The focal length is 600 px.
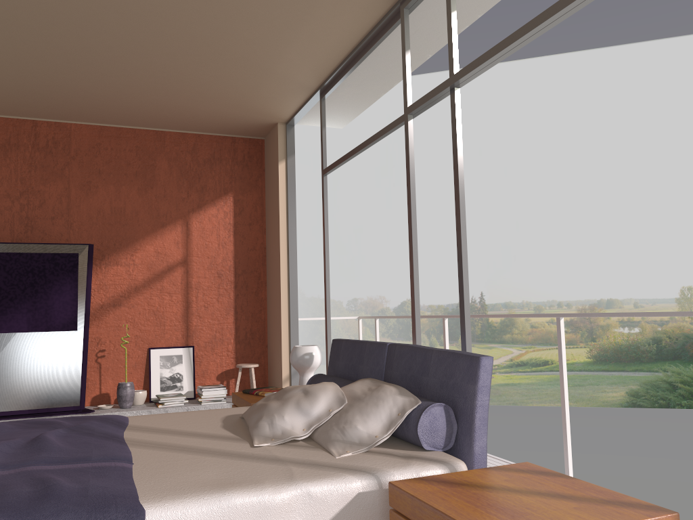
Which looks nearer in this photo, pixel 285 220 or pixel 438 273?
pixel 285 220

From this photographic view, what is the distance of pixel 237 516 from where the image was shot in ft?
6.14

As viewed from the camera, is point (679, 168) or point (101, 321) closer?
point (101, 321)

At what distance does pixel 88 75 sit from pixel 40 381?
274 centimetres

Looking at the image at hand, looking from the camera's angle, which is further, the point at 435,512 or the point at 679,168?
the point at 679,168

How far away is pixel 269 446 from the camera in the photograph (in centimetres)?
253

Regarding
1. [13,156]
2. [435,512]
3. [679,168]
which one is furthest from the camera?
[679,168]

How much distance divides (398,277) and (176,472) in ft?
69.5

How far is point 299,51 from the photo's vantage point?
4.66 m

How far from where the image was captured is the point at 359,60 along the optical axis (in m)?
4.69

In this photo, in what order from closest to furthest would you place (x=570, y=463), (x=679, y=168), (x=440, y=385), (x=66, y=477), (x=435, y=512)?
(x=435, y=512) < (x=66, y=477) < (x=440, y=385) < (x=570, y=463) < (x=679, y=168)

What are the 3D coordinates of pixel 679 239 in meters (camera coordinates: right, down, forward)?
(11.26, -0.70, 20.31)

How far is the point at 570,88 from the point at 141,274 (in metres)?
19.6

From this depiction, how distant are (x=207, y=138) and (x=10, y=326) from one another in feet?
9.04

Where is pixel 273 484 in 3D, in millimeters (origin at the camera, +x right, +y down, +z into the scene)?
(-241, 738, 1974)

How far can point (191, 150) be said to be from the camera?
6584mm

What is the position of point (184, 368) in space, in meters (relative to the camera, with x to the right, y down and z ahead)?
(-1.70, 1.14, 6.29)

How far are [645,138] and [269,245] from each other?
1859cm

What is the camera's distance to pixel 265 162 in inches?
270

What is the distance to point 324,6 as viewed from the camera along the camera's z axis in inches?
157

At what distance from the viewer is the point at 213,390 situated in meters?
5.94

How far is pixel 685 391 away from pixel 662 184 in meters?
6.98

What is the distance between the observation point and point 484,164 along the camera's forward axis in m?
22.5
